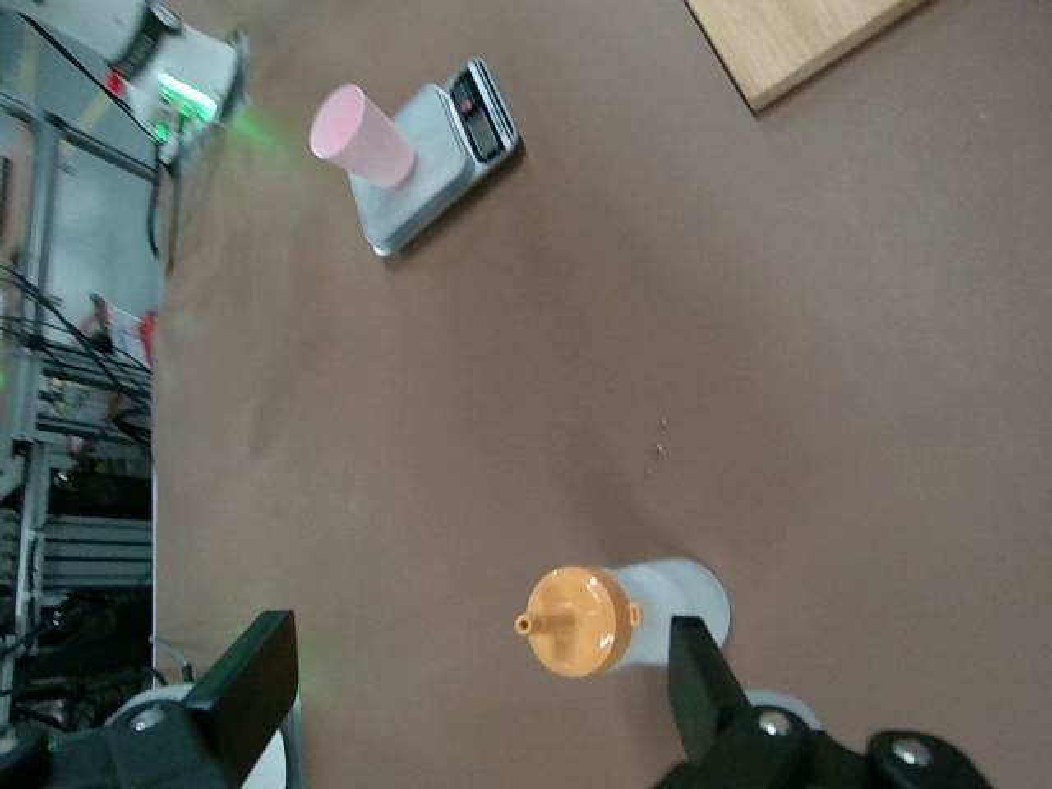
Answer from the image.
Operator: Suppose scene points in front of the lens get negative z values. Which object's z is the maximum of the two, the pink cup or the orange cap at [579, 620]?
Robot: the orange cap
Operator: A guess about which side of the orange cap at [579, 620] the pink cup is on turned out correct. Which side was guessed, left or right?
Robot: left
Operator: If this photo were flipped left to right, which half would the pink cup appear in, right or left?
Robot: right
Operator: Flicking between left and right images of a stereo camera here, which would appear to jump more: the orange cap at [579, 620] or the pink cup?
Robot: the orange cap
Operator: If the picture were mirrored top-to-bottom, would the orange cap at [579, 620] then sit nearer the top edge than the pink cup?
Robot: yes
